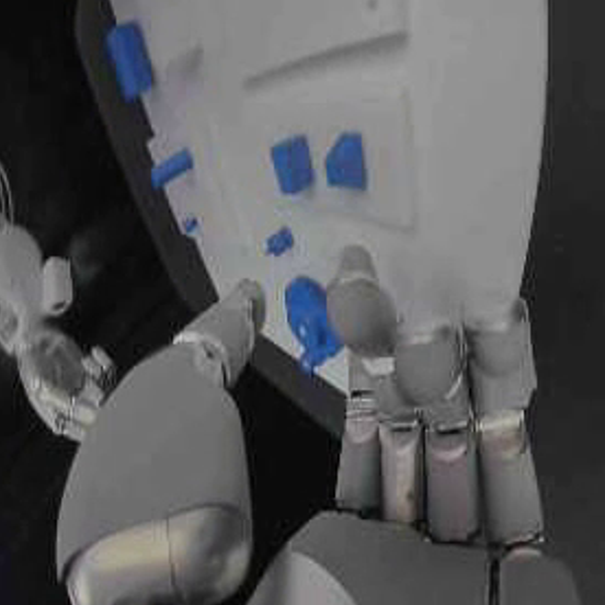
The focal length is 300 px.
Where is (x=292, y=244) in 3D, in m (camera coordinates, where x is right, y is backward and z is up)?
(-0.008, -0.223, 0.035)

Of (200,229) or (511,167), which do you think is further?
(200,229)

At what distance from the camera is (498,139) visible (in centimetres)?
8.9

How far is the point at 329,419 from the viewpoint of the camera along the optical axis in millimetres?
379

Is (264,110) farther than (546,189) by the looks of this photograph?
Yes

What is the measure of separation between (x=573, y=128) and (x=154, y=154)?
0.381 m

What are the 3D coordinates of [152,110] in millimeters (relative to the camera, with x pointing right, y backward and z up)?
(-175, -302, 181)

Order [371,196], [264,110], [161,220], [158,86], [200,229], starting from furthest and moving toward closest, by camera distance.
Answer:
[161,220], [200,229], [158,86], [264,110], [371,196]

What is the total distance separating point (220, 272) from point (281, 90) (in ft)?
0.834

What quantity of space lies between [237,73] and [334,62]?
0.225ft

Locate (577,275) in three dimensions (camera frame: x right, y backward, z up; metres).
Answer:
(0.110, -0.088, 0.013)

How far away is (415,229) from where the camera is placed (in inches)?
5.38

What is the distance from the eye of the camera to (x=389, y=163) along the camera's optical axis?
12.2 cm

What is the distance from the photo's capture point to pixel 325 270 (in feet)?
0.686

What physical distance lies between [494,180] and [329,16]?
0.086m

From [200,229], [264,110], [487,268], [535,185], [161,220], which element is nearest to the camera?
[535,185]

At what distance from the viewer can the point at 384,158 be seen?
4.82 inches

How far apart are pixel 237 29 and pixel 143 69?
0.168 metres

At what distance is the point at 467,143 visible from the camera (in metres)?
0.099

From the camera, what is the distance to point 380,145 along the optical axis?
121mm

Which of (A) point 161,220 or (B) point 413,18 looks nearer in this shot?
(B) point 413,18

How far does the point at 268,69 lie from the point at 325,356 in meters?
0.176

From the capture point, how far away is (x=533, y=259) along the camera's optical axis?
3.99 inches
